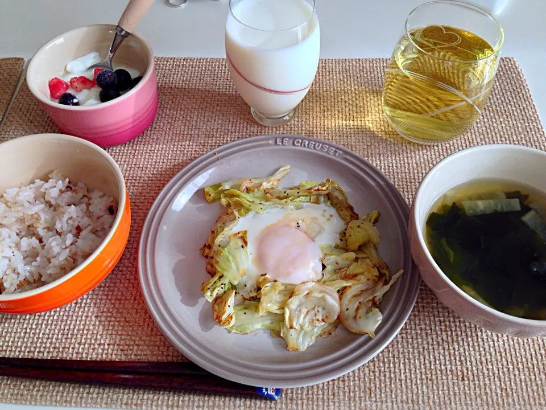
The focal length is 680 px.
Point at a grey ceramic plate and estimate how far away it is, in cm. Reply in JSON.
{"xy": [188, 272], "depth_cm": 48.2}
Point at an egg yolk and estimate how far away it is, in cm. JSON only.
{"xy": [287, 254], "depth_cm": 46.9}
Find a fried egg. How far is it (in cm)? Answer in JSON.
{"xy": [289, 242], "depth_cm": 47.3}
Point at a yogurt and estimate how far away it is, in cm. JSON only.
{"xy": [82, 70], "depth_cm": 56.5}
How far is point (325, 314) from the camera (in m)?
0.45
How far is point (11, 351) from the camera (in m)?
0.46
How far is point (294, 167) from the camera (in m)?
0.53
